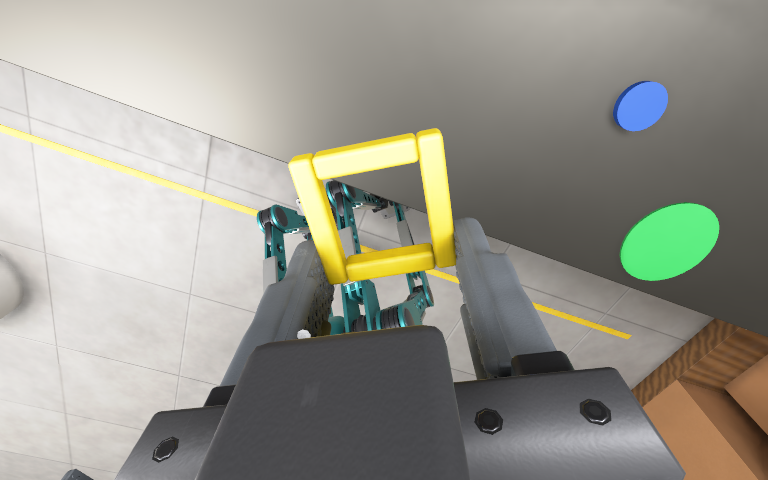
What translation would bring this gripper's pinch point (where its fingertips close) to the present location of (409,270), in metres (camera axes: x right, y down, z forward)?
(0.008, 0.006, -0.009)

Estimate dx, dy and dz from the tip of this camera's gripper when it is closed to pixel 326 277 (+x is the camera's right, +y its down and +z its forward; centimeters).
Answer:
(-2.7, 0.9, -0.5)

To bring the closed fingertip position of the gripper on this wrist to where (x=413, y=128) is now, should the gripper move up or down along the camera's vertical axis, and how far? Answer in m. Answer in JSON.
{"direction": "up", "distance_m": 0.128}

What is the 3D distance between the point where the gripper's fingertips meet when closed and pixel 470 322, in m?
0.047

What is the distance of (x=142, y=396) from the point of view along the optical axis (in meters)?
2.008

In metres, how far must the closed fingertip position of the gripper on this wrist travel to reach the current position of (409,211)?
1.244

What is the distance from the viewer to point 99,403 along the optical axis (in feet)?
6.716

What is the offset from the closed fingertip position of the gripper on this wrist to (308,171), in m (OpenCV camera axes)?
(-0.030, -0.032, -0.029)

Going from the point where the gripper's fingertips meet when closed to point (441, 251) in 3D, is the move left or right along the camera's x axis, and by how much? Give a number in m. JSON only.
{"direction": "right", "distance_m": 0.021}

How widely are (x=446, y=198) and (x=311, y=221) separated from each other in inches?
2.06

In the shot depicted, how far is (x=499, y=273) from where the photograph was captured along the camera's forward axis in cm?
11.1

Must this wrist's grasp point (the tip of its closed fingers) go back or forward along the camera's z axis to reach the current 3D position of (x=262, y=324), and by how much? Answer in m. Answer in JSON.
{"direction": "back", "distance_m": 0.048}

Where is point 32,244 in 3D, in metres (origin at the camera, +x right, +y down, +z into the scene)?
(-1.472, 0.019, 1.500)

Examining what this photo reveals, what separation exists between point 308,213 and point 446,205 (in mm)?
53

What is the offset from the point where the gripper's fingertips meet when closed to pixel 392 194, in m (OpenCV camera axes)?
(0.008, -0.061, 0.269)

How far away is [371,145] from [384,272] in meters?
0.053

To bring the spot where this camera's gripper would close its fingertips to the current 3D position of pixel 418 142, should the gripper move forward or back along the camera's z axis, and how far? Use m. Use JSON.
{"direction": "back", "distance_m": 0.034}

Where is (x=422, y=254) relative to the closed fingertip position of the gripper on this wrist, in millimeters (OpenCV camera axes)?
(13, -1, -12)

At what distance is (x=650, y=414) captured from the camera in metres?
1.775

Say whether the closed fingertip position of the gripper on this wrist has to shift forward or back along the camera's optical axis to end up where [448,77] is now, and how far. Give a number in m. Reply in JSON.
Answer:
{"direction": "forward", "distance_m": 0.203}
